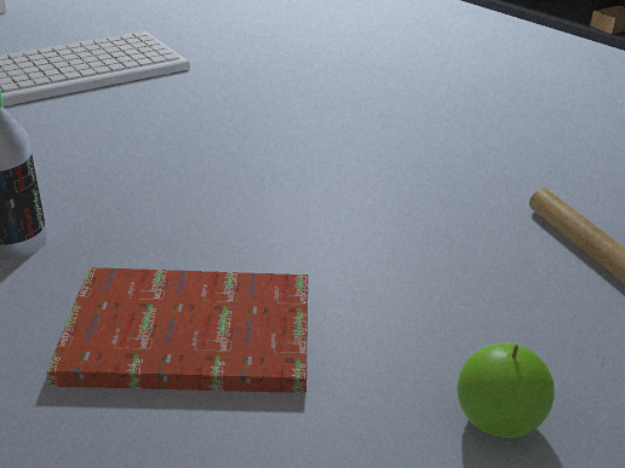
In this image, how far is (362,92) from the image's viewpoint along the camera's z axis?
39.59 inches

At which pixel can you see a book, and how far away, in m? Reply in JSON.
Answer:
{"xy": [185, 331], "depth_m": 0.579}

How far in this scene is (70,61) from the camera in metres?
1.003

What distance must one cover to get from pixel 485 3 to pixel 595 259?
76.0cm

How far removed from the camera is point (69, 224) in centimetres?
72.0

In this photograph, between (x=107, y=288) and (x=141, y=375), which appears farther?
(x=107, y=288)

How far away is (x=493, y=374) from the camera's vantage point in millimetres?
494

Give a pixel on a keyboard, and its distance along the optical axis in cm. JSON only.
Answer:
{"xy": [13, 78], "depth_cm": 95.0}

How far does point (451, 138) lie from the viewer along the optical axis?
2.969 ft

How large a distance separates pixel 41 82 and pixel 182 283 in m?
0.441

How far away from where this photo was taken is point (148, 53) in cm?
103.7

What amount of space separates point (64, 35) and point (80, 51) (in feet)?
0.375

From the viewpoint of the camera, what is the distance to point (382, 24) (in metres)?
1.233

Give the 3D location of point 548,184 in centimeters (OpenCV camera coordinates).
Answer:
(25.3, -5.3, 82.3)

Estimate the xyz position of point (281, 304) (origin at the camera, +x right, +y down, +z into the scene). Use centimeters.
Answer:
(-2.4, 5.6, 61.1)

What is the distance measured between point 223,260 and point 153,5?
71.6 cm

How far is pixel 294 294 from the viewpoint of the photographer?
2.042 feet
